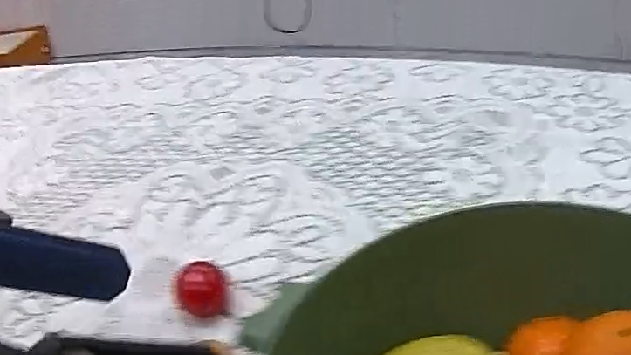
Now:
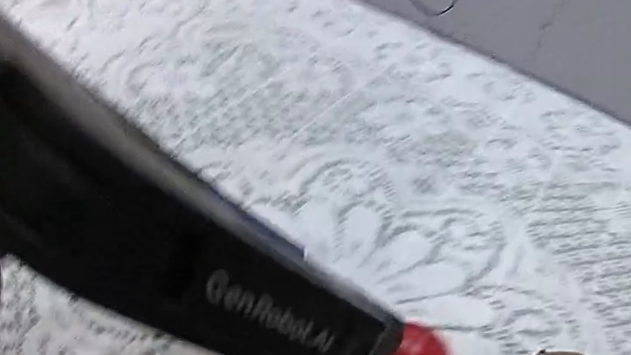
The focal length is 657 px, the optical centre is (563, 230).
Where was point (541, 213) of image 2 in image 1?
[318, 155]
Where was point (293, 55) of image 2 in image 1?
[121, 122]
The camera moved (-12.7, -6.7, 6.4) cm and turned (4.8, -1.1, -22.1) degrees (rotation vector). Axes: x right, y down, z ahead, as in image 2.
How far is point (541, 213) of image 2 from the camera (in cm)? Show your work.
Match in image 1: (318, 155)
Lens distortion: too large to triangulate
Depth ≈ 38.8 cm
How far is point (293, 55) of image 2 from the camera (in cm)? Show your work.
Match in image 1: (121, 122)
Lens distortion: too large to triangulate
Depth ≈ 42.2 cm
